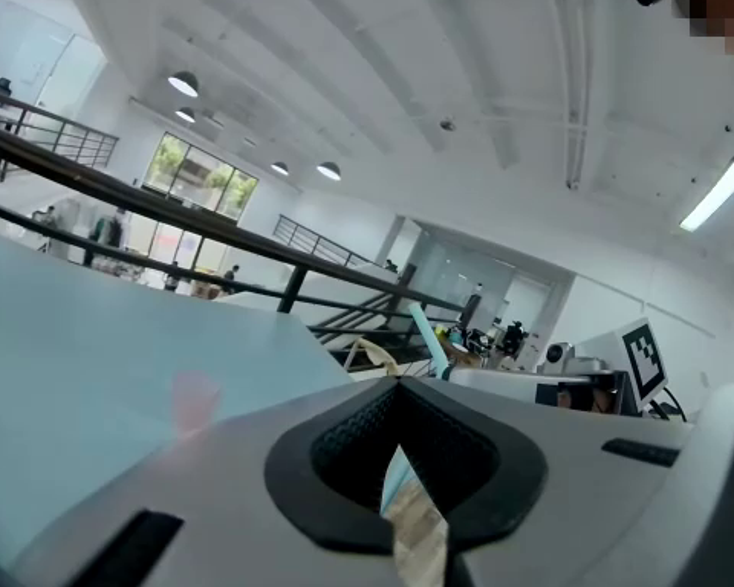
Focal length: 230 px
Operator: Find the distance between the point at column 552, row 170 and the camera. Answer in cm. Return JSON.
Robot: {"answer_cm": 263}
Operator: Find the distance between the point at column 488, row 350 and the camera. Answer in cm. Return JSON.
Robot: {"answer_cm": 205}
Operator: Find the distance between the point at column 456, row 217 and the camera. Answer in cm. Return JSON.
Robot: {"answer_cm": 376}
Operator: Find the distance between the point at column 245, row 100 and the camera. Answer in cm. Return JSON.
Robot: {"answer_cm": 443}
